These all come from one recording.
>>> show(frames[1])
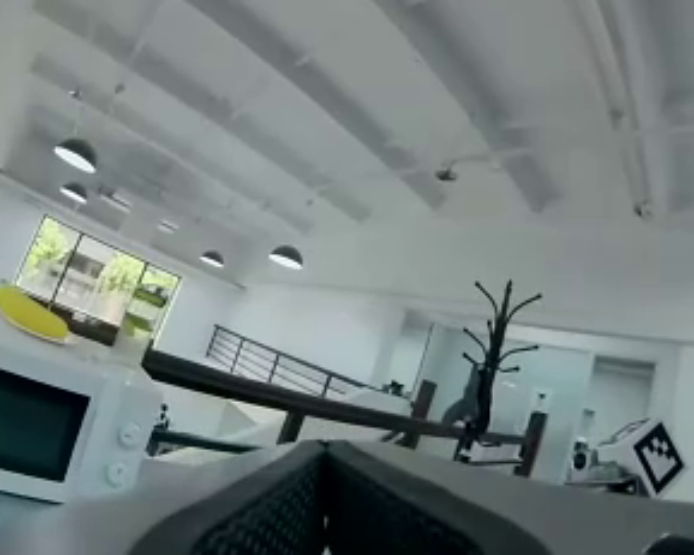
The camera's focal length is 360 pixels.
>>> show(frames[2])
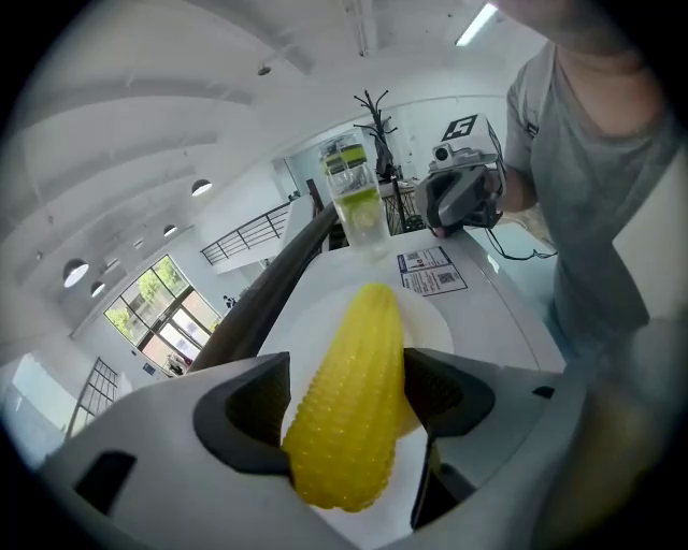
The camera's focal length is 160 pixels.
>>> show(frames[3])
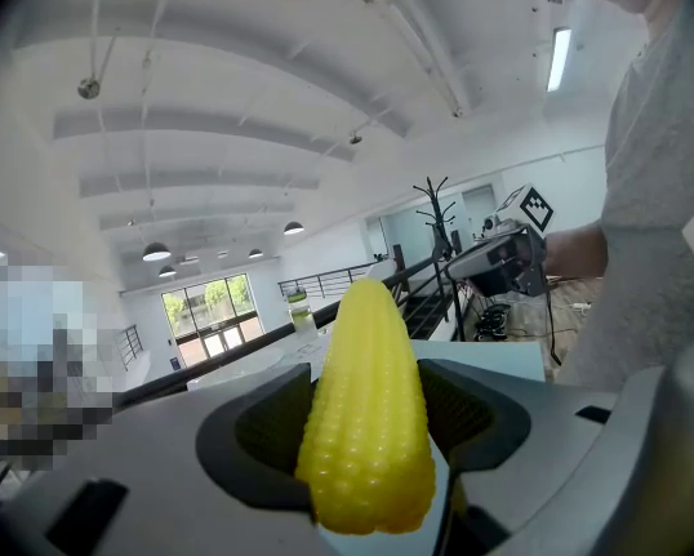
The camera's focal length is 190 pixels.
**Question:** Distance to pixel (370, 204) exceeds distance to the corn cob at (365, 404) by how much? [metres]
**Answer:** 4.50

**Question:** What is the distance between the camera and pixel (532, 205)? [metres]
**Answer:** 0.20

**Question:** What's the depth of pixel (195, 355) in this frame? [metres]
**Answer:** 5.78

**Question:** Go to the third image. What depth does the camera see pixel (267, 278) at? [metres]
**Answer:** 6.94

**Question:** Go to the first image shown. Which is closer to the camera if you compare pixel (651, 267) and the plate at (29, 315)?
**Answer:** plate at (29, 315)

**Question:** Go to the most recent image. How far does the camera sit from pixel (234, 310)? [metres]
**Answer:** 6.59

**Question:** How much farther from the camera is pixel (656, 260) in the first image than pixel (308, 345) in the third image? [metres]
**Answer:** 2.55

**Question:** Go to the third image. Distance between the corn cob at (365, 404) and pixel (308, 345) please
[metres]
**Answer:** 0.55

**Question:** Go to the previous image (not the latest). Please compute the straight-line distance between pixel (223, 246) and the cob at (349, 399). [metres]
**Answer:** 6.92

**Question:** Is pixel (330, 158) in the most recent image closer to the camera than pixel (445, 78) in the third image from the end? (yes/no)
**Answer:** no

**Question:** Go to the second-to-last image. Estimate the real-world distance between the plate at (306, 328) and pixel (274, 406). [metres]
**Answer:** 0.12

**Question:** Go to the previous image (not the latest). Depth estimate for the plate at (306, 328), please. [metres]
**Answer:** 0.18

